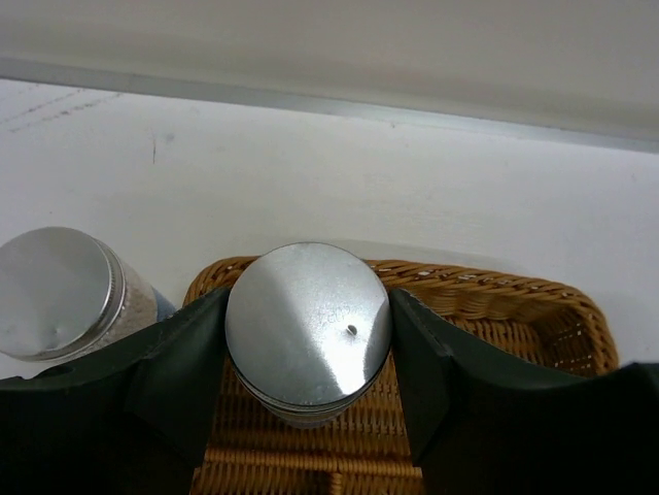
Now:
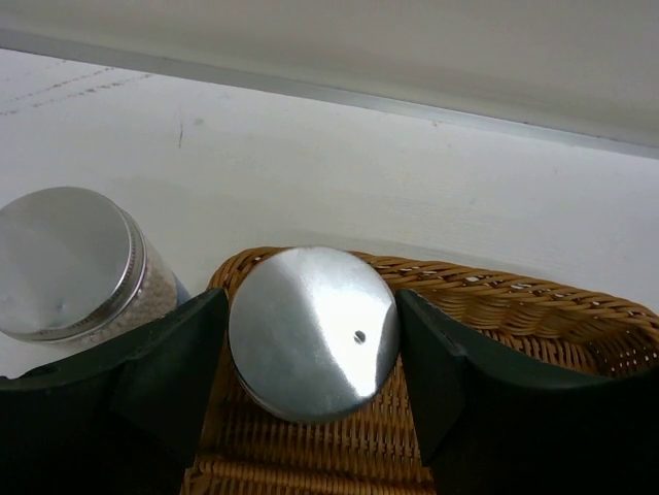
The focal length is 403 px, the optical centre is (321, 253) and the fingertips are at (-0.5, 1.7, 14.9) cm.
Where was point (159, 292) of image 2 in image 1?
[139, 309]
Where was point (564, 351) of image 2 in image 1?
[512, 330]
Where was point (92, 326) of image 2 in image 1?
[83, 344]
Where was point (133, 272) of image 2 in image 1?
[114, 296]
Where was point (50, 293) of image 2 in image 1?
[46, 320]
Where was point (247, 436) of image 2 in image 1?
[232, 424]
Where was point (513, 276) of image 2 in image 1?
[460, 269]
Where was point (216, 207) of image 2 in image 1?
[191, 219]
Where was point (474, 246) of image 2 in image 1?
[432, 240]
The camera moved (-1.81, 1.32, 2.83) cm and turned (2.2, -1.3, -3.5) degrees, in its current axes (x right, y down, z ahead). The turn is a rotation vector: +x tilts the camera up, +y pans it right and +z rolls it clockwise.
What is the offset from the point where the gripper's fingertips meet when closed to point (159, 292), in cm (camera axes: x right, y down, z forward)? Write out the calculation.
In image 1: (139, 309)
Lens distortion: small
Corrected for the turn = (139, 309) rotated by (-2.2, 1.3, 3.5) degrees = (145, 313)
Disparity in y = 313 - 292 = 21 px
Pixels from centre = 313 - 253 = 60 px
Depth = (focal length × move down - pixels from centre × move ahead) / disparity = (403 × 1.32 - 60 × 2.83) / 21 = (531.96 - 169.8) / 21 = 362.16 / 21 = 17.2 cm
Right of the camera = (x - centre x) × depth / focal length = (159 - 321) × 17.2 / 403 = -6.9 cm
Down from the camera = (y - centre y) × depth / focal length = (292 - 253) × 17.2 / 403 = 1.7 cm
From the fingertips = (right, down, depth) - fingertips = (-6.9, 1.7, 17.2) - (-0.5, 1.7, 14.9) = (-6.4, 0.0, 2.3) cm
Would closing now pinch that exact spot? no
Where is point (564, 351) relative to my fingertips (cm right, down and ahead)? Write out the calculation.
In image 1: (512, 330)
Lens distortion: small
Corrected for the turn = (512, 330) rotated by (-2.2, 1.3, 3.5) degrees = (519, 359)
Disparity in x = 519 - 564 = -45 px
Pixels from centre = 519 - 321 = 198 px
Depth = (focal length × move right - pixels from centre × move ahead) / disparity = (403 × (-1.81) - 198 × 2.83) / (-45) = (-729.43 - 560.34) / (-45) = -1289.77 / (-45) = 28.7 cm
Right of the camera ≈ 17.5 cm
Down from the camera ≈ 7.1 cm
From the fingertips = (right, down, depth) - fingertips = (17.5, 7.1, 28.7) - (-0.5, 1.7, 14.9) = (18.0, 5.4, 13.8) cm
Would closing now pinch that exact spot? no
